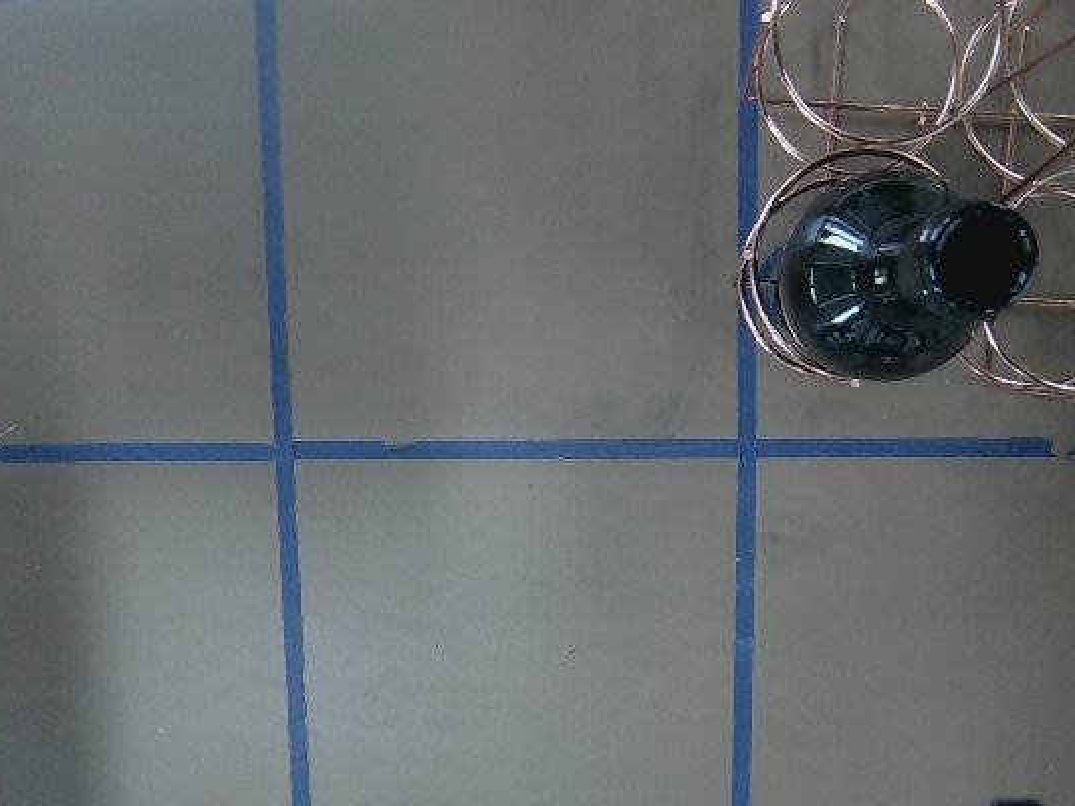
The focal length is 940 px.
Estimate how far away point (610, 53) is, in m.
0.47
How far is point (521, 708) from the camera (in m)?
0.51
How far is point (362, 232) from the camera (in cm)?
48.5
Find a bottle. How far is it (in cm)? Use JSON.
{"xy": [898, 262], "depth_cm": 26.0}
